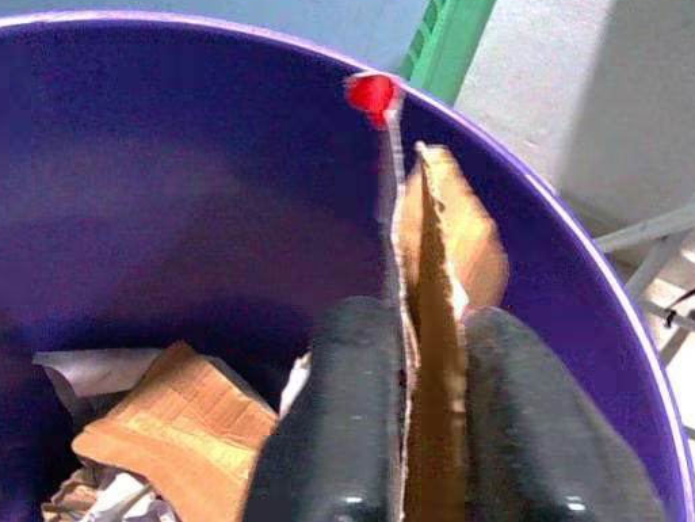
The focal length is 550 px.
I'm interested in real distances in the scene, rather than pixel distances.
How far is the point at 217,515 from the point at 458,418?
0.936 feet

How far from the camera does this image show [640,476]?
0.06 meters

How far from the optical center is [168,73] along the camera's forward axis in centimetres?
22.9

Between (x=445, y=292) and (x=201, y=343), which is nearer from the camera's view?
(x=445, y=292)

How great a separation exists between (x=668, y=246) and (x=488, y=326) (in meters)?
0.76

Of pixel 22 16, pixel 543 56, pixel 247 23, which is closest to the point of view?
pixel 22 16

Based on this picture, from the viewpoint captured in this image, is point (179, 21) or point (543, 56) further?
point (543, 56)

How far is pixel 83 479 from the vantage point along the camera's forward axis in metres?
0.34

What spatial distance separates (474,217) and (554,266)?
4.16 inches

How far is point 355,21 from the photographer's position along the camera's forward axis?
30.4 cm

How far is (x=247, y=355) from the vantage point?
38.0 cm

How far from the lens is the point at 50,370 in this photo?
315 millimetres

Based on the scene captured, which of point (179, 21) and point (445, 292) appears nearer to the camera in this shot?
point (445, 292)

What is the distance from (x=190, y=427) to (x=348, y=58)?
0.23 meters

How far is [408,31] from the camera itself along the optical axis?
1.070ft

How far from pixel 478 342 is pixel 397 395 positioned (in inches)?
0.65

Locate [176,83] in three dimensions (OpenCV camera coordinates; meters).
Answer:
(-0.070, -0.073, 0.233)

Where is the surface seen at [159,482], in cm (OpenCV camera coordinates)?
(-10.7, 12.6, 31.4)

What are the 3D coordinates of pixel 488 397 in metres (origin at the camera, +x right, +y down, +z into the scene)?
(0.019, 0.018, 0.071)

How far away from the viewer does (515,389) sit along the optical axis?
0.07 m

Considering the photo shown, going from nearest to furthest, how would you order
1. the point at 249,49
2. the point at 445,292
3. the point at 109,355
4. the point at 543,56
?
the point at 445,292 < the point at 249,49 < the point at 109,355 < the point at 543,56

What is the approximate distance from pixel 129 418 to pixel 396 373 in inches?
12.09

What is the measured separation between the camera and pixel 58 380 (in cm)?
32.1
